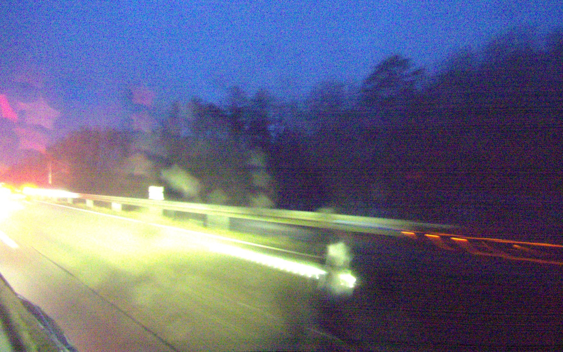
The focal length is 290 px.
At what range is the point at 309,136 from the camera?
41500mm

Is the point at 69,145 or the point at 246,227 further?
the point at 69,145

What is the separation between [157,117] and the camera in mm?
51662

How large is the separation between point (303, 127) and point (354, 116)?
7087 millimetres

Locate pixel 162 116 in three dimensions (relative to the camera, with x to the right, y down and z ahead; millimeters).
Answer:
(-19577, -9712, 50078)

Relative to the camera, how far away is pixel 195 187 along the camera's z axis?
63.4 meters

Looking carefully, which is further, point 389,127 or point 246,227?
point 389,127

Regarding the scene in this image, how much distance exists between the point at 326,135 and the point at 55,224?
110 feet

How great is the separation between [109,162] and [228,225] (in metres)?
61.4

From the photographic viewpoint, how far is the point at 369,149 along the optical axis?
4070cm

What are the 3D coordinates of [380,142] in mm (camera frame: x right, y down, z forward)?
(12488, -3833, 35395)

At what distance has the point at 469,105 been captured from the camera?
3030cm

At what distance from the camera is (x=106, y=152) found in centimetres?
7696

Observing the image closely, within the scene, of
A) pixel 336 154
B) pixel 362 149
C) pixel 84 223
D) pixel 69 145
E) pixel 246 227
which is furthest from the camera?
pixel 69 145

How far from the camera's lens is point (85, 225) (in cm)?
993

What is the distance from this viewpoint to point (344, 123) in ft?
128

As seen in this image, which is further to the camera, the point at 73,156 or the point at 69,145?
the point at 69,145

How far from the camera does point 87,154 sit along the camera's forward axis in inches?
2775

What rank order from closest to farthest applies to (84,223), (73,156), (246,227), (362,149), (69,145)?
(84,223), (246,227), (362,149), (73,156), (69,145)

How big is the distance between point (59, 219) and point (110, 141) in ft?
245

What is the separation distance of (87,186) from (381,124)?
7304 centimetres

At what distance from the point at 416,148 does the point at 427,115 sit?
5.13m

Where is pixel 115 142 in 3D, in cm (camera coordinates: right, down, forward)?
(-4385, -870, 7965)
